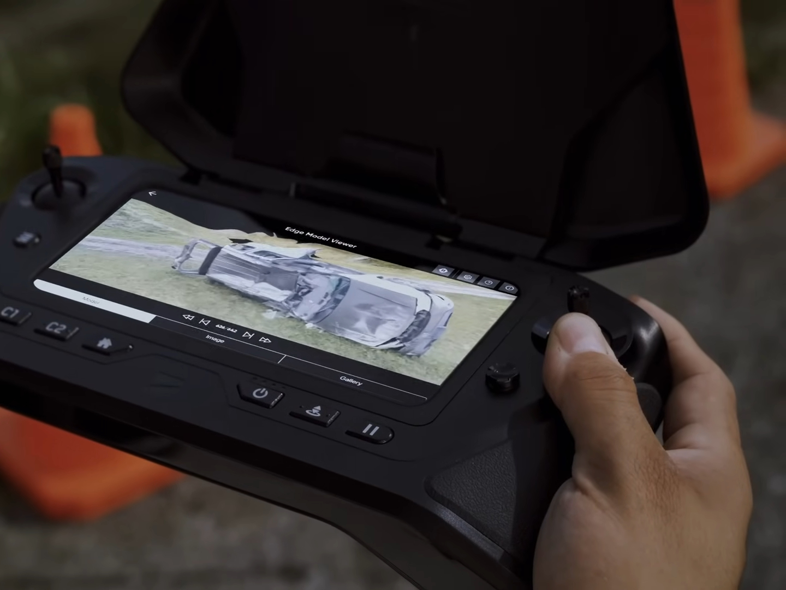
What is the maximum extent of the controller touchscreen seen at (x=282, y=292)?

0.14 meters

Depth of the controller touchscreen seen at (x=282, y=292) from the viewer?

0.59 meters

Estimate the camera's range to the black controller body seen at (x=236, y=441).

0.55 meters

